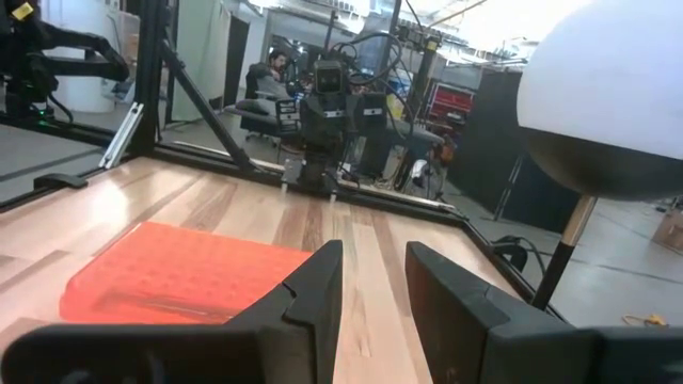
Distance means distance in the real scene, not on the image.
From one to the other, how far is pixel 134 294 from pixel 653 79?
425 mm

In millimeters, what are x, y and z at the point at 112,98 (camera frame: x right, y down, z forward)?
(-2099, -879, 3155)

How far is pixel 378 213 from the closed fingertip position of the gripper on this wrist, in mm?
651

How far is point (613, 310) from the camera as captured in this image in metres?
2.595

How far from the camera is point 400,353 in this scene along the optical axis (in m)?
0.365

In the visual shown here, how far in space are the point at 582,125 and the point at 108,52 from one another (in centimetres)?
82.5

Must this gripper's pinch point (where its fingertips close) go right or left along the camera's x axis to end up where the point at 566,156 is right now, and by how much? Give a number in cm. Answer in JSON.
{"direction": "right", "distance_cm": 19.4}

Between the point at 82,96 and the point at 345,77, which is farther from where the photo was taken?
the point at 82,96

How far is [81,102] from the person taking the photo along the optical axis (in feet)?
10.003

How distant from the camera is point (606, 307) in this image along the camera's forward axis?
2.609m

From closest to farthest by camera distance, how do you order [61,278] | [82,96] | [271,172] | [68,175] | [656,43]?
[656,43]
[61,278]
[68,175]
[271,172]
[82,96]

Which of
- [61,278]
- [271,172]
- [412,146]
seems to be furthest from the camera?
[412,146]

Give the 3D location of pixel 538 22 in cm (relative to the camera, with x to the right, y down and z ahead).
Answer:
(215.1, -188.6, 378.6)

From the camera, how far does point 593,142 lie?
0.288m

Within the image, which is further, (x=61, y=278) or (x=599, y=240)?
(x=599, y=240)

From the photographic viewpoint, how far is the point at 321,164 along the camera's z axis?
749 millimetres

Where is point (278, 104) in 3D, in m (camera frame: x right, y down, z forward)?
(-0.106, -0.150, 0.577)

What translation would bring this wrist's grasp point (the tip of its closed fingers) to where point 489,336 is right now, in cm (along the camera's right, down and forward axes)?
(1.4, 0.5, -5.1)

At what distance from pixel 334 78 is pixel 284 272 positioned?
36.9 cm

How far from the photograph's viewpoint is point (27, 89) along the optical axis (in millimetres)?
681

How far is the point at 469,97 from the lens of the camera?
4.374 meters

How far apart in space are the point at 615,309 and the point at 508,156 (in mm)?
1848

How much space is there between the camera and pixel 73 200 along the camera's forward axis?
487mm

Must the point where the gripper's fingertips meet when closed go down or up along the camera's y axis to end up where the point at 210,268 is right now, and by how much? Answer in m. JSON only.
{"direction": "down", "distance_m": 0.047}

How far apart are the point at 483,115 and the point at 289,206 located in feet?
13.497

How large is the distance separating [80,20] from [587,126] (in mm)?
4009
